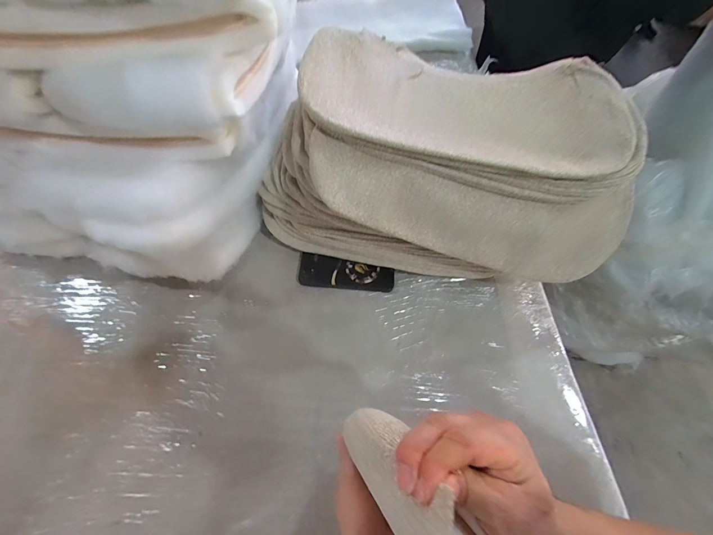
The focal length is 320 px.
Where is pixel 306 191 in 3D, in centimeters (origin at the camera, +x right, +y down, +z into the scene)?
(-7.3, -11.0, 46.9)

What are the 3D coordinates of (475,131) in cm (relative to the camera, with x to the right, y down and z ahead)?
(17.3, -19.8, 46.7)

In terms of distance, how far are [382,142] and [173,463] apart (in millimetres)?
494

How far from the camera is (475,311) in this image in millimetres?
550

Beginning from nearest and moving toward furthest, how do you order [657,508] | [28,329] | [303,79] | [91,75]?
[91,75]
[303,79]
[28,329]
[657,508]

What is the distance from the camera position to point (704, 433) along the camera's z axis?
112.4cm

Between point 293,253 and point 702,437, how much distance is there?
61.07 inches

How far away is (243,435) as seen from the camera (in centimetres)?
45.2

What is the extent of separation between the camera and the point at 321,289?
55.5 cm

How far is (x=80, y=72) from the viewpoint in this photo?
306 mm

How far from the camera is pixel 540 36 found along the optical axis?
95.6 cm

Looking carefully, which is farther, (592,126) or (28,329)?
(28,329)

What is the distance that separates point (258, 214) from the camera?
0.569m

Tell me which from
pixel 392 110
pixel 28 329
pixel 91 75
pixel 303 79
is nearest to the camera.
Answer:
pixel 91 75

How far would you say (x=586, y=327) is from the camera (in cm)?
99.4

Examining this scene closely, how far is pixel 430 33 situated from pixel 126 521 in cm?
117.1

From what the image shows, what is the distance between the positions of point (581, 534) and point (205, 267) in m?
0.527

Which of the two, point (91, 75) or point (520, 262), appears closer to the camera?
point (91, 75)

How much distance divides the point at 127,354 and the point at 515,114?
69.5cm

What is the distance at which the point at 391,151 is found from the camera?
1.295ft

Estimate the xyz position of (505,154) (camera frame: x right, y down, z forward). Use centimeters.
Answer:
(19.1, -14.5, 41.3)

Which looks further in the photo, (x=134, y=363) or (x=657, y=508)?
(x=657, y=508)

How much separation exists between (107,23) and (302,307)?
1.328 feet
